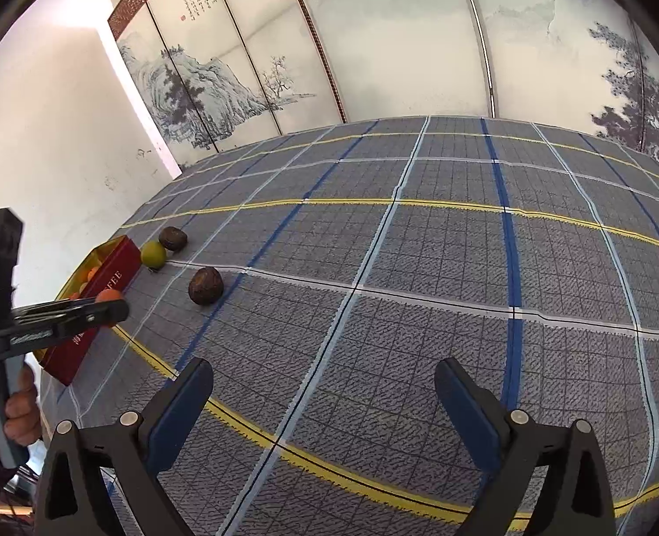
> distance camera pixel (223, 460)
Roughly 11.4 cm from the viewpoint.
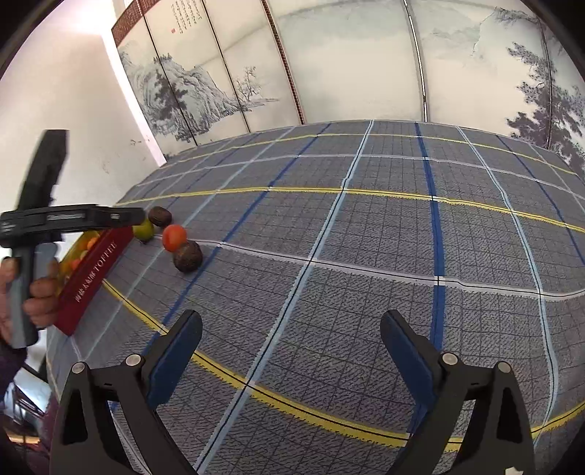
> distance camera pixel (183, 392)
Roughly 12.7 cm from the viewpoint.
